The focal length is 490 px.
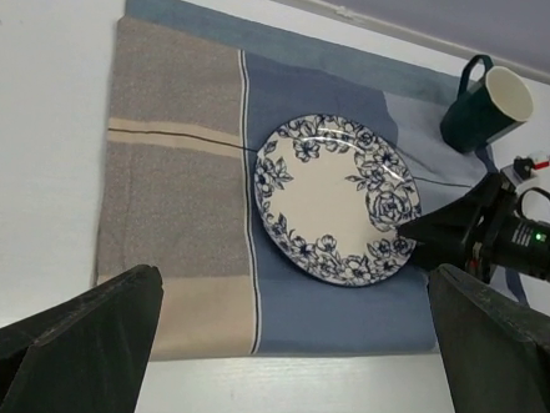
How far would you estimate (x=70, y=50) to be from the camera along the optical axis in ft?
1.754

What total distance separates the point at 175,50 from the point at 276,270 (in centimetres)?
27.9

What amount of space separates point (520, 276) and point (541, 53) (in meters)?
0.428

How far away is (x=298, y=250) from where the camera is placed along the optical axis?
0.527 metres

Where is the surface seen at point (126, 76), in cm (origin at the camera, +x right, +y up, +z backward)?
(-15.9, 13.9, -54.1)

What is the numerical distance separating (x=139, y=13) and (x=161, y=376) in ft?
1.324

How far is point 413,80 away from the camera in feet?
2.324

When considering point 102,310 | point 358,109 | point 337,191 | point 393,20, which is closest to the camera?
point 102,310

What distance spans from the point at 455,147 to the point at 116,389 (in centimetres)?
64.7

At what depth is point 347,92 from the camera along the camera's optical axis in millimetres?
647

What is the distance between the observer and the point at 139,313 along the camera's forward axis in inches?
5.35

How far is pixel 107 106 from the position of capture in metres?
0.525

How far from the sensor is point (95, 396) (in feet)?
0.358

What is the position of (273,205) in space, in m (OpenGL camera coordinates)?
(-0.001, 0.001, -0.541)

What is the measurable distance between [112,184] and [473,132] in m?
0.460

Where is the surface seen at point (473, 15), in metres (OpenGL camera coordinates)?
(0.311, 0.299, -0.745)

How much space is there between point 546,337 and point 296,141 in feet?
1.672

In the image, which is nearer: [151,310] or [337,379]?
[151,310]

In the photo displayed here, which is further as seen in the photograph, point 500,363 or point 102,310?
point 102,310

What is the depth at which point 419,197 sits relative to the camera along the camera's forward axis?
2.019 ft

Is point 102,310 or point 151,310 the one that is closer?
point 102,310

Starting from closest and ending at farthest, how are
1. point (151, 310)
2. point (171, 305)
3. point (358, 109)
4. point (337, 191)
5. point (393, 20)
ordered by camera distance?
point (151, 310)
point (171, 305)
point (337, 191)
point (358, 109)
point (393, 20)

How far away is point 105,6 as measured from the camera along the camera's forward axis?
0.571 metres
